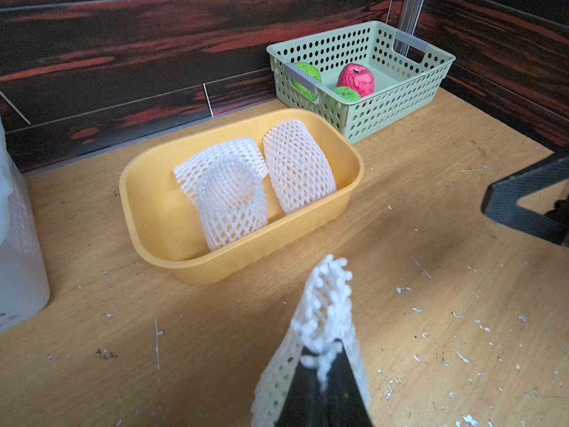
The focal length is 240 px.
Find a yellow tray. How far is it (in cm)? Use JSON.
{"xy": [162, 215], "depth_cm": 28.9}
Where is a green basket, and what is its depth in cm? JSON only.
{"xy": [399, 70], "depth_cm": 52.0}
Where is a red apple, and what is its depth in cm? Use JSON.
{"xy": [356, 77], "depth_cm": 39.3}
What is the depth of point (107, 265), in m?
0.253
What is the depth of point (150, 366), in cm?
20.5
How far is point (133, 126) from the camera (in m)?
0.375
